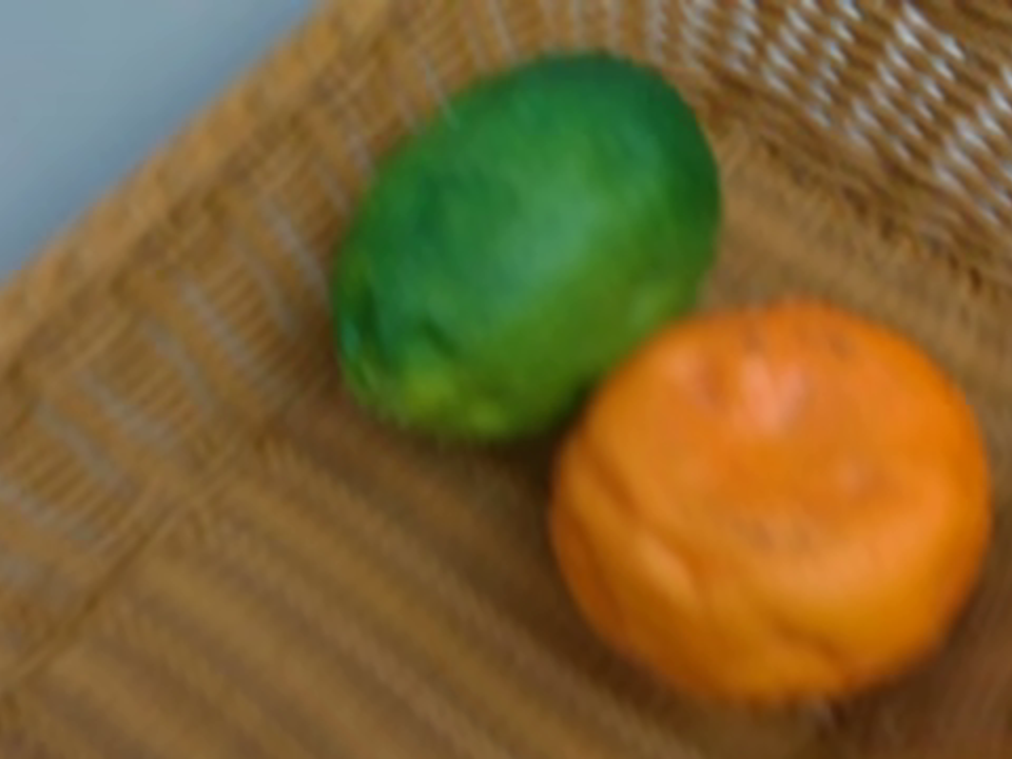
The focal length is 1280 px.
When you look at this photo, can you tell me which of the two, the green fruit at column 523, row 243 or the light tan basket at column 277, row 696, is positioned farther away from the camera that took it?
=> light tan basket
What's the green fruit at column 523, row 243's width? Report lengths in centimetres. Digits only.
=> 5.5
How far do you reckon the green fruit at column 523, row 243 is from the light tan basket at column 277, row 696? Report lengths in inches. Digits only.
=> 3.9
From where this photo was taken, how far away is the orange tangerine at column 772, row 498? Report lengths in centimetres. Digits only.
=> 20.2
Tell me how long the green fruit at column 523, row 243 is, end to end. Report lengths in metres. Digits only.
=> 0.079
